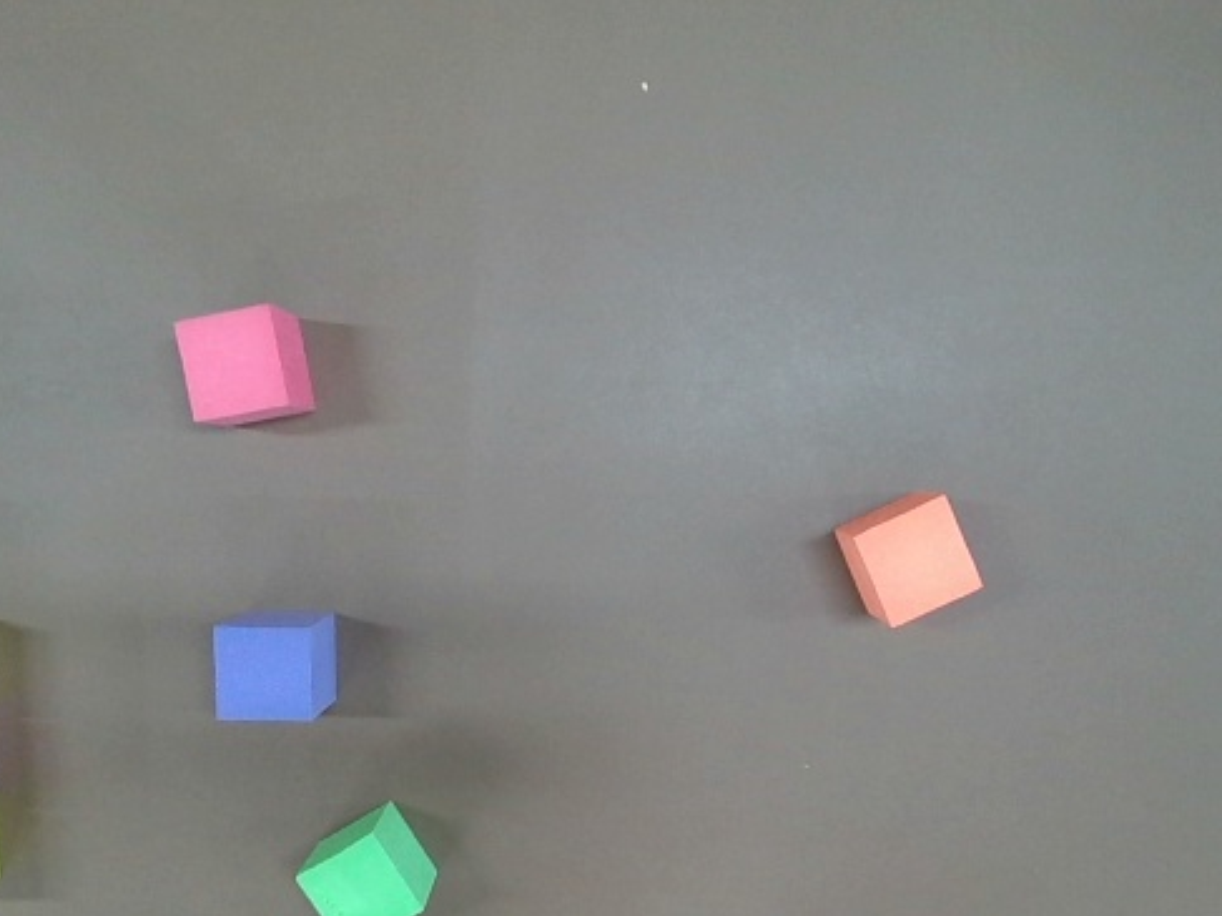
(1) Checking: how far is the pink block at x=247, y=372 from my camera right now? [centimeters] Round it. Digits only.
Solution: 57
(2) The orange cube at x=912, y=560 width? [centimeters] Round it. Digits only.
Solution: 7
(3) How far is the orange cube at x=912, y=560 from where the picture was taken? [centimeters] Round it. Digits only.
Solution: 58
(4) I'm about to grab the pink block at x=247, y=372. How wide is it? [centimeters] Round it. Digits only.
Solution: 7
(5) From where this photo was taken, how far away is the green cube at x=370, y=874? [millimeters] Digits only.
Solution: 608
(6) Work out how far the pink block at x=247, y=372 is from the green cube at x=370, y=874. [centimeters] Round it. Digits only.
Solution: 32
